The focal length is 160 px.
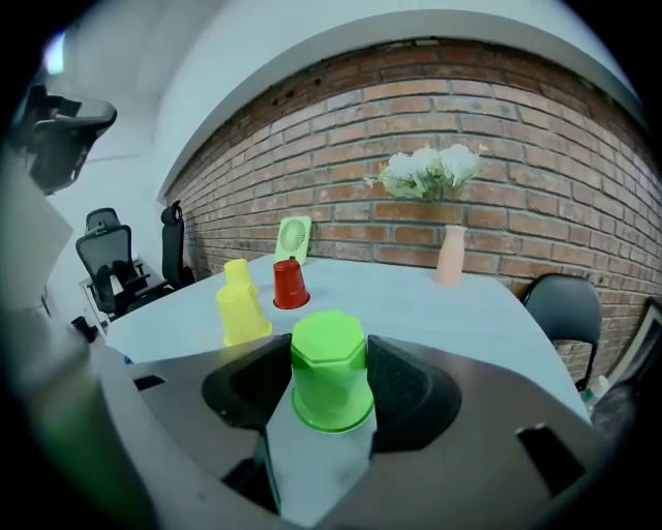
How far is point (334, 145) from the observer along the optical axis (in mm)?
401

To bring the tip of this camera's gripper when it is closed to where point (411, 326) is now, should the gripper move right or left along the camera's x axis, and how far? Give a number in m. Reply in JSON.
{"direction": "right", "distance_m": 0.125}

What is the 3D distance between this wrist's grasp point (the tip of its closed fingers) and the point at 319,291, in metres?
0.223

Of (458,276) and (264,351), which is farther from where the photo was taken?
(458,276)

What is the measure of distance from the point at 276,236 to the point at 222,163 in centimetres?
55.9

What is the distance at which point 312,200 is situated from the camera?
48.9 centimetres

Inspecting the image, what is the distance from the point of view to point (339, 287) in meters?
0.339

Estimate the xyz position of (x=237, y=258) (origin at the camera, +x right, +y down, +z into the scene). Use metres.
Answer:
(-0.526, -0.017, 0.804)

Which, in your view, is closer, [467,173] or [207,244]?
[467,173]

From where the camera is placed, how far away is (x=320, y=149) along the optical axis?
42.4cm

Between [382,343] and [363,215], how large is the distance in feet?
1.306

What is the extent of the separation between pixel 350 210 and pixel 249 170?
497 millimetres

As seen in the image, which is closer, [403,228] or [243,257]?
[403,228]

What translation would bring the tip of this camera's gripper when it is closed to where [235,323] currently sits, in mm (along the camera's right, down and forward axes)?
(-114, 26, 66)

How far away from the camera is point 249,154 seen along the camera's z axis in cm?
55.7

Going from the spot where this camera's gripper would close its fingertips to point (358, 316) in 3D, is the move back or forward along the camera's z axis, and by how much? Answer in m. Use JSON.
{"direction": "forward", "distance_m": 0.135}

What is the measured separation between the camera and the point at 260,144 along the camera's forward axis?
517mm

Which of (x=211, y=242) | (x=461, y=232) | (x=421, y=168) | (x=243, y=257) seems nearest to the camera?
(x=421, y=168)

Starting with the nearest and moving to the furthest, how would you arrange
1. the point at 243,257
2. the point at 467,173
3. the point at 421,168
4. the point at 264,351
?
the point at 264,351 < the point at 467,173 < the point at 421,168 < the point at 243,257

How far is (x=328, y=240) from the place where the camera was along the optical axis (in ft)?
1.661

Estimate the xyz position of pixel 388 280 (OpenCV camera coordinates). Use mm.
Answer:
(134, 44, 352)

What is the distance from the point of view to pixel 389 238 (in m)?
0.416

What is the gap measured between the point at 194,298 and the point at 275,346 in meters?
0.375

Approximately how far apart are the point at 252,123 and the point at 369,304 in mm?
819

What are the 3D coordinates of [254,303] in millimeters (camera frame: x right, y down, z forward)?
(-102, 57, 194)

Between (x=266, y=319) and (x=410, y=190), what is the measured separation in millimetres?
352

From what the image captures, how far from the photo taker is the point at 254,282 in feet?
1.270
